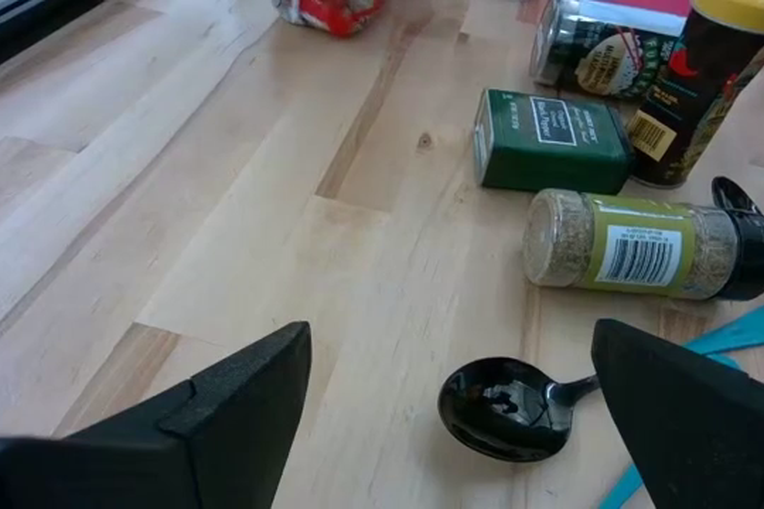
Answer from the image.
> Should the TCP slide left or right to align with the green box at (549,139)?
Hmm, right.
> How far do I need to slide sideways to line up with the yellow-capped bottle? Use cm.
I'd say 14.3 centimetres right.
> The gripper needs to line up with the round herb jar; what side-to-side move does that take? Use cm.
Roughly 8.4 centimetres right.
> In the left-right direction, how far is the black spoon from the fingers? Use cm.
Roughly 2.2 centimetres right for the black spoon.
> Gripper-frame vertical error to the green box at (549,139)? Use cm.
Move 3.2 centimetres up.
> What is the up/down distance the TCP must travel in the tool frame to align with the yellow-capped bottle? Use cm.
Shift 6.0 centimetres up to line up.
